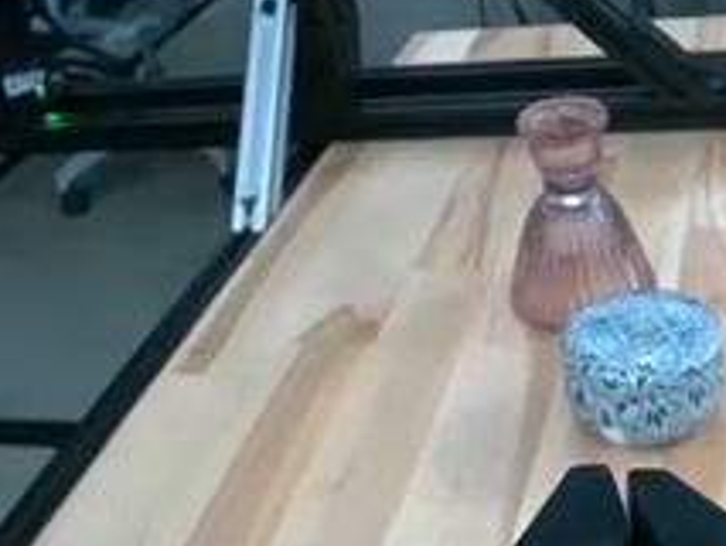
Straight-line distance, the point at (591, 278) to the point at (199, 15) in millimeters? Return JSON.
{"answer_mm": 2298}
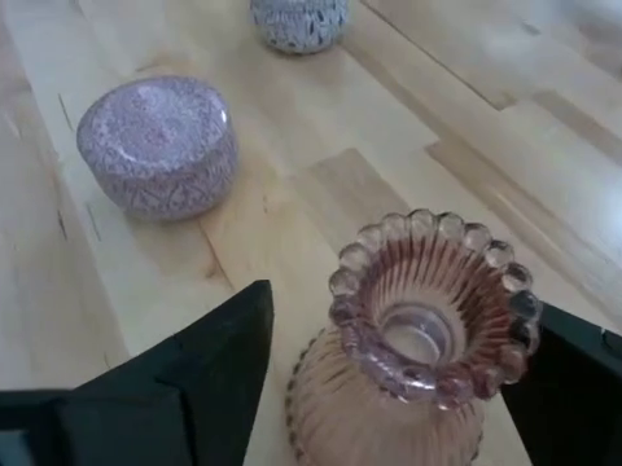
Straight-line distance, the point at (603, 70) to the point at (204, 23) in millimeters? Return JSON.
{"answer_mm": 267}
